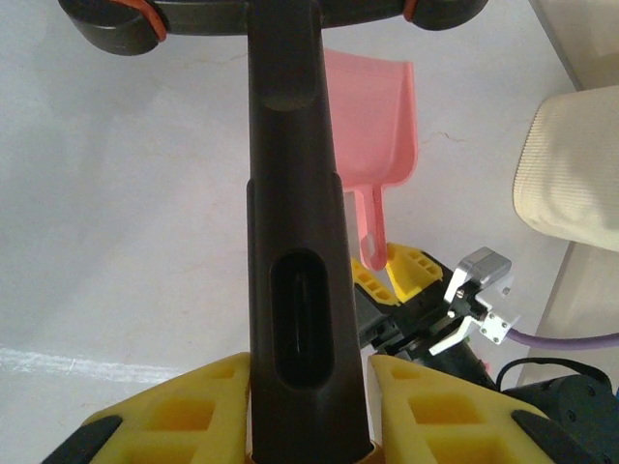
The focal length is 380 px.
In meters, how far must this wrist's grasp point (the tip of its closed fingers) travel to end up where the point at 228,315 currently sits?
0.254

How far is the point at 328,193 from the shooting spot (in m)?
0.086

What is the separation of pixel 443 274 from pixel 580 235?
1.078 feet

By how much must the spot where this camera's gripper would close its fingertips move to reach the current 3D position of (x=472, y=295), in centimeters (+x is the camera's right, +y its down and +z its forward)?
(11.0, 0.9, 16.7)

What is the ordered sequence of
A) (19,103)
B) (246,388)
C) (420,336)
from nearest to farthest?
(246,388) → (19,103) → (420,336)

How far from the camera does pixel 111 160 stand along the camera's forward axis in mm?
260

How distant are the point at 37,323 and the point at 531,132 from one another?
0.630 meters

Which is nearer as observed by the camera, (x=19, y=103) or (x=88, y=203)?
(x=19, y=103)

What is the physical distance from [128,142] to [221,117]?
0.073 m

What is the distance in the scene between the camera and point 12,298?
24.2cm

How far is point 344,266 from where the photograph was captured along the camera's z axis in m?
0.083

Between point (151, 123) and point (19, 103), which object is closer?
point (19, 103)

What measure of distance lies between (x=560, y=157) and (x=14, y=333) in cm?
62.1

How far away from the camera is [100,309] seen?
0.895 ft

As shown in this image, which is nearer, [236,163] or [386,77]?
[236,163]

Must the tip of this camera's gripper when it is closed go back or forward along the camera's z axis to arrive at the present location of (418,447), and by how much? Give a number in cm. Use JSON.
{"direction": "back", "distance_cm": 3.7}

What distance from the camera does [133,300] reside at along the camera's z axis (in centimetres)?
28.5

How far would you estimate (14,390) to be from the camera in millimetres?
252

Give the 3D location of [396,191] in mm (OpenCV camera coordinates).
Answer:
(96, -44, 424)

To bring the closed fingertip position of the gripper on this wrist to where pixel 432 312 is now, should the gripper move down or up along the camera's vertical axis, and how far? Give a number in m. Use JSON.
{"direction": "down", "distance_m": 0.031}

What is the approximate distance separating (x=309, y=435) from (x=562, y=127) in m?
0.600

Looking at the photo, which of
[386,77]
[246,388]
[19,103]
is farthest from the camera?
[386,77]

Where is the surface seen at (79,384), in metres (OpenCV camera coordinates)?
(-0.168, 0.111, 0.274)

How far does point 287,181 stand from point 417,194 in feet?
1.262

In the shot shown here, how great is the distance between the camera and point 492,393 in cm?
7.2

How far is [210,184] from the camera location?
0.302m

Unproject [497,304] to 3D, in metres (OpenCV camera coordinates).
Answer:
(0.126, 0.049, 0.254)
